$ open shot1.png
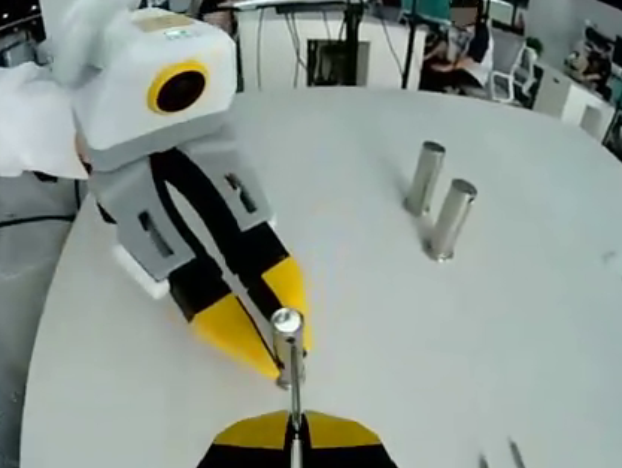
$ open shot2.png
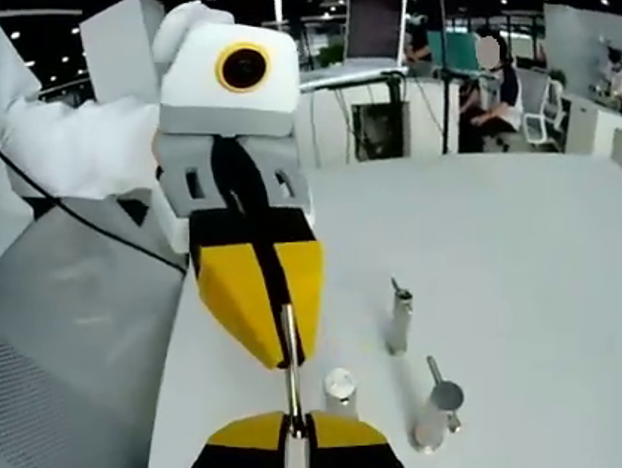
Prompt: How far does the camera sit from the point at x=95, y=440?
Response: The camera depth at the point at x=95, y=440 is 0.176 m.

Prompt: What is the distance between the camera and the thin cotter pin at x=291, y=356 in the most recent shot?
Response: In camera coordinates, the thin cotter pin at x=291, y=356 in the most recent shot has a depth of 0.102 m.

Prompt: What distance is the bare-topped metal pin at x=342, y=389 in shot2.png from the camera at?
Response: The distance between the lens and the bare-topped metal pin at x=342, y=389 in shot2.png is 0.156 m.

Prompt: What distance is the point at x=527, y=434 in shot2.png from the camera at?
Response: The camera's distance to the point at x=527, y=434 in shot2.png comes out to 0.158 m.

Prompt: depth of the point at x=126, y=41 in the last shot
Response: The camera sees the point at x=126, y=41 in the last shot at a depth of 3.276 m.

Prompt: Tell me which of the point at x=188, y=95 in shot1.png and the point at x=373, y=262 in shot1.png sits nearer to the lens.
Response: Between the point at x=373, y=262 in shot1.png and the point at x=188, y=95 in shot1.png, the nearer to the camera turns out to be the point at x=188, y=95 in shot1.png.

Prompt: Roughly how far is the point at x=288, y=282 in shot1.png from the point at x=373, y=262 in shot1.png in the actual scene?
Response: Going straight from the point at x=288, y=282 in shot1.png to the point at x=373, y=262 in shot1.png covers 0.097 m.

